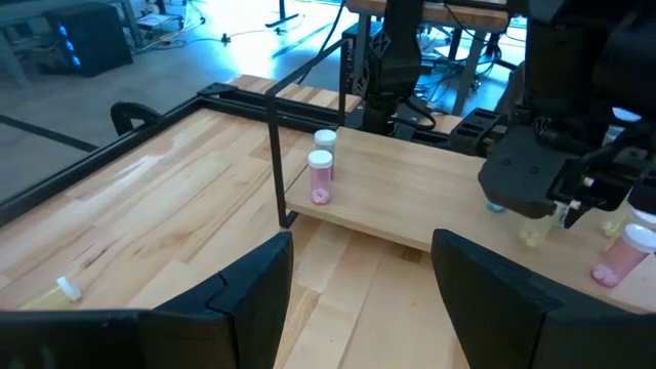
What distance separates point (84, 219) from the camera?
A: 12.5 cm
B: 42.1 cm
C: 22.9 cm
B
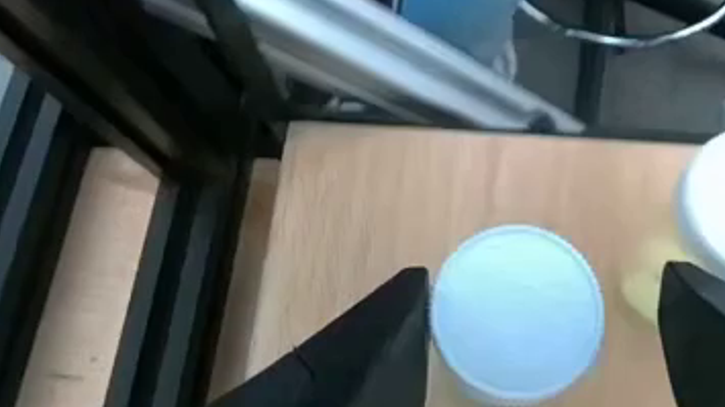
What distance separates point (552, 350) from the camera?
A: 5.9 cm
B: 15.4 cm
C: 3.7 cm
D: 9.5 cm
D
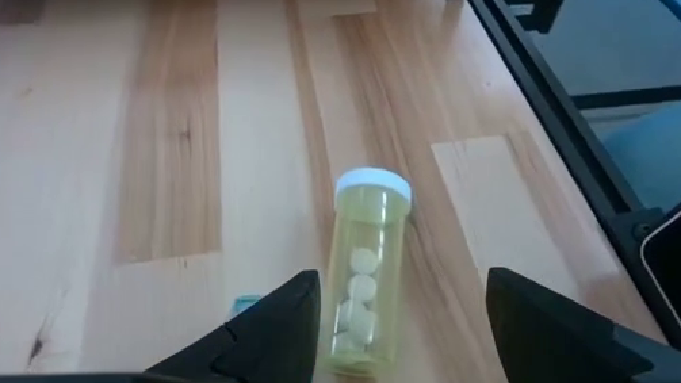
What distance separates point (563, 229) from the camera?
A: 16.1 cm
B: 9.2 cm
A
